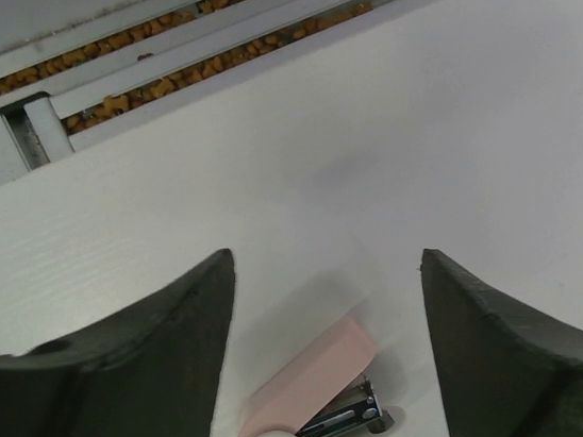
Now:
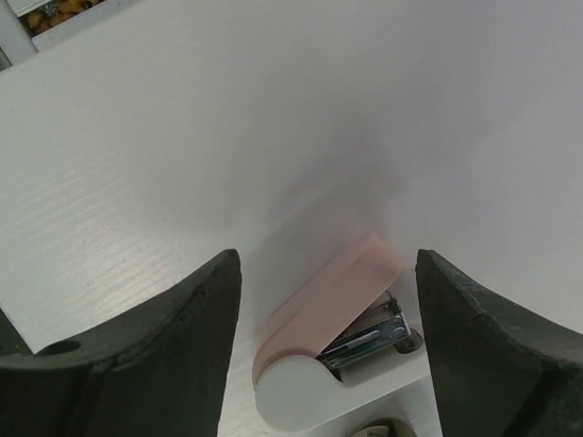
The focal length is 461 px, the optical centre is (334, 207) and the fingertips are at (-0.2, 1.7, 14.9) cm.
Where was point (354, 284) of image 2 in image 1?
[332, 367]
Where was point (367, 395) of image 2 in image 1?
out of view
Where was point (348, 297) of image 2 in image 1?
[326, 378]
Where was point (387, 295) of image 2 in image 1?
[362, 377]
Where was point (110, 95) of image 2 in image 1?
[132, 190]
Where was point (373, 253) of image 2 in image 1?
[352, 337]
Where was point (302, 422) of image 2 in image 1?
out of view
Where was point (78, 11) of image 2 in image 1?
[110, 116]
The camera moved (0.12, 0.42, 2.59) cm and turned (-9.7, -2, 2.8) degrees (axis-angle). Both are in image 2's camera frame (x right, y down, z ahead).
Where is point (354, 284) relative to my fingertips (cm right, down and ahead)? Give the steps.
Match in image 1: (332, 367)
Lens distortion: small
With the camera's turn undone = (332, 367) rotated by (9.7, 2, -2.8) degrees = (354, 283)
Disparity in y = 283 - 284 = -1 px, too small to triangulate
Depth: about 15.1 cm
Right of the camera = (x - centre x) * depth / focal length = (354 - 334) * 15.1 / 461 = 0.7 cm
Down from the camera = (y - centre y) * depth / focal length = (284 - 207) * 15.1 / 461 = 2.5 cm
From the fingertips = (right, down, depth) - fingertips = (0.7, 2.5, 15.1) - (-0.2, 1.7, 14.9) = (0.9, 0.8, 0.2) cm
Between the fingers? yes
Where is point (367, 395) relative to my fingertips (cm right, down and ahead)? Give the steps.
Match in image 1: out of view, so can't triangulate
Depth: about 15.1 cm
Right of the camera = (x - centre x) * depth / focal length = (367 - 334) * 15.1 / 461 = 1.1 cm
Down from the camera = (y - centre y) * depth / focal length = (395 - 207) * 15.1 / 461 = 6.2 cm
From the fingertips = (right, down, depth) - fingertips = (1.1, 6.2, 15.1) - (-0.2, 1.7, 14.9) = (1.3, 4.5, 0.2) cm
Between the fingers? no
